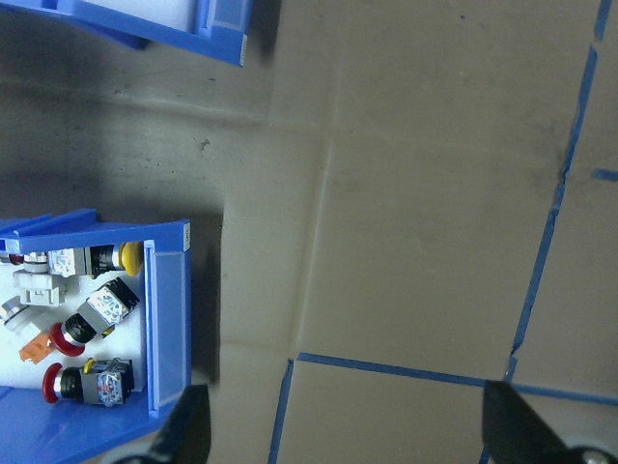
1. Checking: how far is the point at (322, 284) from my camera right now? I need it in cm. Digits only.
46.0
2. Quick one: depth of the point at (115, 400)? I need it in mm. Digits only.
427
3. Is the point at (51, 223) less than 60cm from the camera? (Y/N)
Y
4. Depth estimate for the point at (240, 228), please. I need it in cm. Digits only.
44.8
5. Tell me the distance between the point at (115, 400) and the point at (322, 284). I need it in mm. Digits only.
228
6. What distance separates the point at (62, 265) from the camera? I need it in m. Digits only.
0.412
